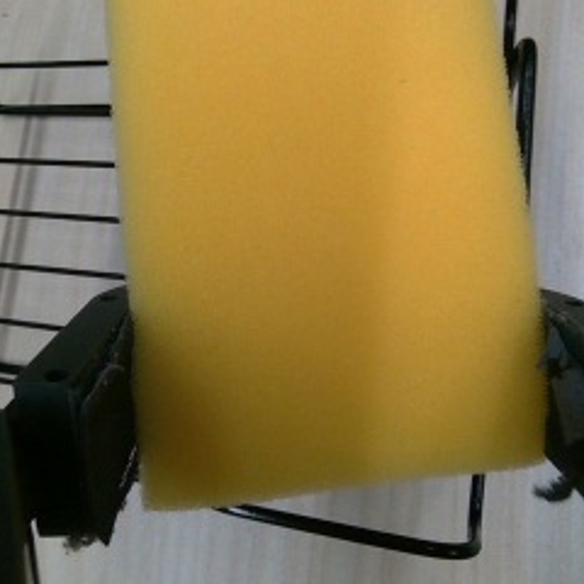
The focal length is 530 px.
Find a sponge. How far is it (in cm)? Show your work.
Position in the image: (334, 307)
Edge pixels: (126, 256), (527, 225)
Apparent span = √((527 − 126)² + (256 − 225)²) = 402 px
Actual span ≈ 6.8 cm
Distance from the camera = focal length × actual span ÷ apparent span = 530 × 6.8 ÷ 402 = 9.0 cm
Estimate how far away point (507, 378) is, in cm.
8.6
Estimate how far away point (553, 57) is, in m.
0.176
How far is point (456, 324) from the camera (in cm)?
8.6
